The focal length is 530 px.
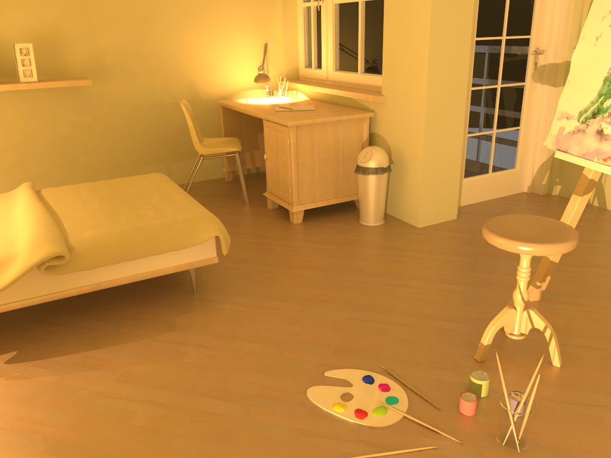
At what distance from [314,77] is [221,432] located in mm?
3532

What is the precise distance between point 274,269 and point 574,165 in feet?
8.35

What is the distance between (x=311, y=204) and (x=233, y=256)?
786 mm

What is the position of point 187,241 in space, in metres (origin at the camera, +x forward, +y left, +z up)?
(2.55, 0.57, -0.06)

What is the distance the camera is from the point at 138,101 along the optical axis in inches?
173

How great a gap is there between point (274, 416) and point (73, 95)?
3.31 metres

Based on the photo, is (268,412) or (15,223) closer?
(268,412)

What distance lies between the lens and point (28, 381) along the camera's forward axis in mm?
2106

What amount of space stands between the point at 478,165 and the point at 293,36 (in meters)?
2.07

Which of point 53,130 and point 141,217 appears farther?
point 53,130

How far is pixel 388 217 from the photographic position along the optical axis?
12.5 ft

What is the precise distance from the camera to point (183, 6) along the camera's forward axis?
4332mm

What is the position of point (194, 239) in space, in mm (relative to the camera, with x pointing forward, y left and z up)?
(2557, 535, -50)

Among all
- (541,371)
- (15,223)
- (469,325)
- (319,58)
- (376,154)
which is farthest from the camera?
(319,58)

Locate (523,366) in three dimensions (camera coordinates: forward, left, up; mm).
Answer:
(2119, -873, -551)

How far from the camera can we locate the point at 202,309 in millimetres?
2612

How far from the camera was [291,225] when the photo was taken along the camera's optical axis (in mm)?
3710

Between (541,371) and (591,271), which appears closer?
(541,371)

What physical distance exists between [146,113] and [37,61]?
87 centimetres

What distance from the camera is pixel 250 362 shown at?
219 centimetres

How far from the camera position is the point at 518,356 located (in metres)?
2.18

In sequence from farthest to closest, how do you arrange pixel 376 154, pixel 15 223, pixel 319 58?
pixel 319 58 → pixel 376 154 → pixel 15 223

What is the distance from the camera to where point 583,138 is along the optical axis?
2279 millimetres
